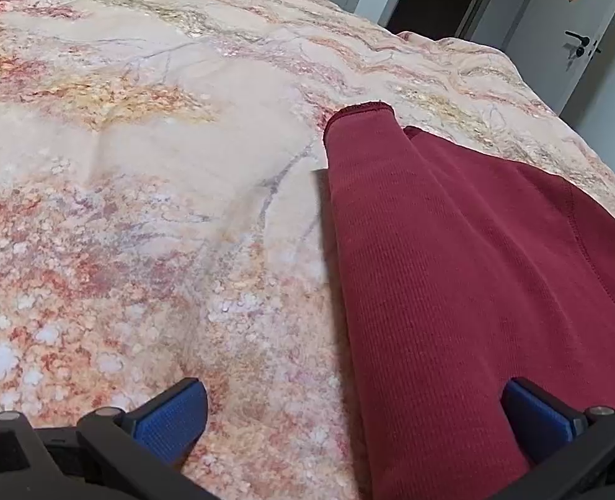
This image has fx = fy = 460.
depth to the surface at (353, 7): 259.2 centimeters
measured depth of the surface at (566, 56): 199.5 centimeters
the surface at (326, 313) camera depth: 19.6 centimeters
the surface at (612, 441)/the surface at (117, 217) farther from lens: the surface at (117, 217)
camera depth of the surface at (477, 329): 15.5 centimeters
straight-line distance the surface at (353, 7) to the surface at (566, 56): 132.0 centimeters
